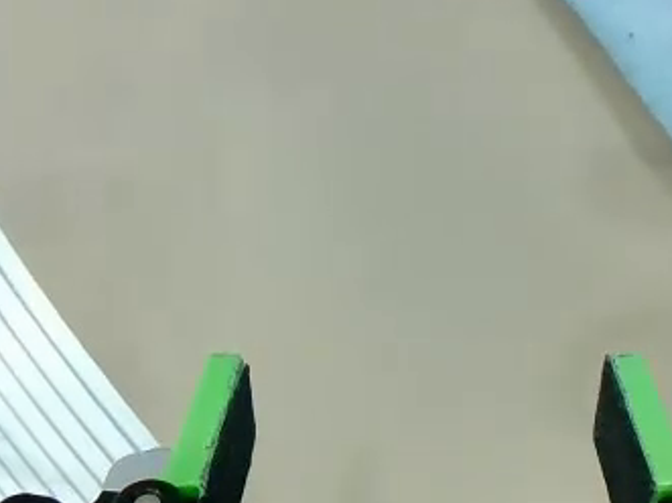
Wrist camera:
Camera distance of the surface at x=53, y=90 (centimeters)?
36.9 cm.
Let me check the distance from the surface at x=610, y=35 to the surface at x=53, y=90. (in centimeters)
28.1 cm.
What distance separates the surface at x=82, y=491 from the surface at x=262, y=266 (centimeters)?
37.2 cm.
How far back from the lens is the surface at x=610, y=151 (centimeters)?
31.1 cm.
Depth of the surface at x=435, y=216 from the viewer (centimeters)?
33.7 cm.
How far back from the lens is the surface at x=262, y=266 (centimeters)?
36.3 cm.
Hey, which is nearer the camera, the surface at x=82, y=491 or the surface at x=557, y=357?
The surface at x=557, y=357.
